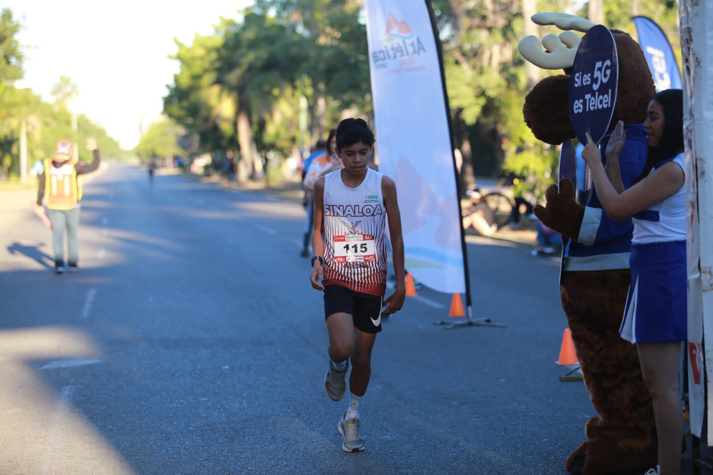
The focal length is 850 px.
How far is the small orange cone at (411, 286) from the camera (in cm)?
1034.4
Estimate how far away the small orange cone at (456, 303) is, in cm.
901.6
